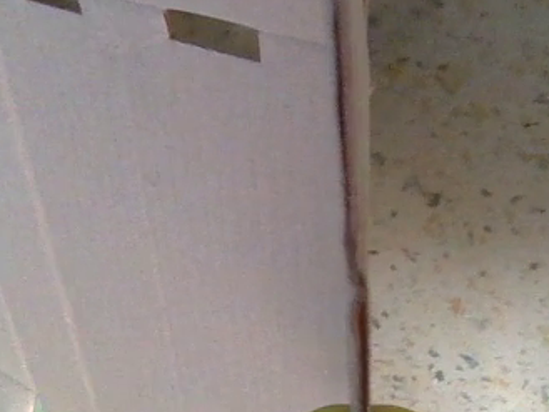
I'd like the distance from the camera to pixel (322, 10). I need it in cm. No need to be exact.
9 cm

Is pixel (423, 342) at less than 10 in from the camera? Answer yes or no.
yes

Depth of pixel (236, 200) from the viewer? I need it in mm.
125 mm

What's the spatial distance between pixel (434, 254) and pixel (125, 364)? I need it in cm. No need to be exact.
12 cm

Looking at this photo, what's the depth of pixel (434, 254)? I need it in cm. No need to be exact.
11 cm

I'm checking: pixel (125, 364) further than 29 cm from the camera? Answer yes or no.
no

